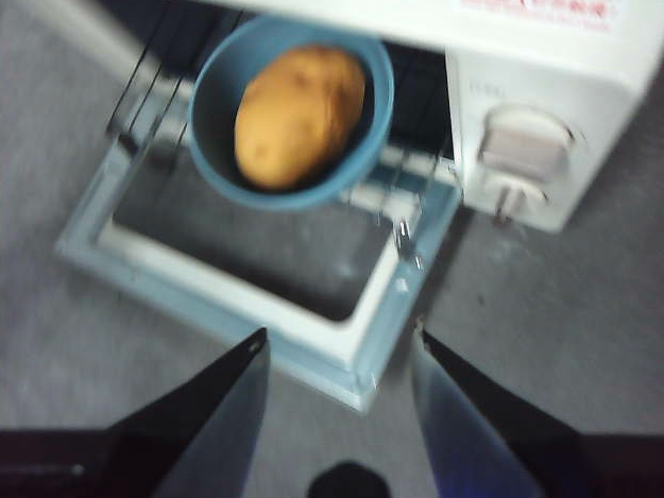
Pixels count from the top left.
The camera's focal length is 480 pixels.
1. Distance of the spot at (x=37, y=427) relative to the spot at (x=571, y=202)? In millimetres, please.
453
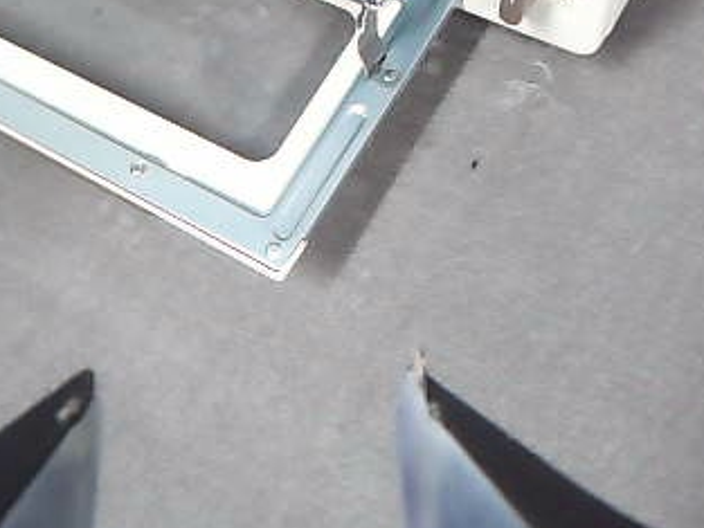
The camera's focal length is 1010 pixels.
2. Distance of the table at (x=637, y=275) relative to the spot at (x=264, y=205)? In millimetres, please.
165
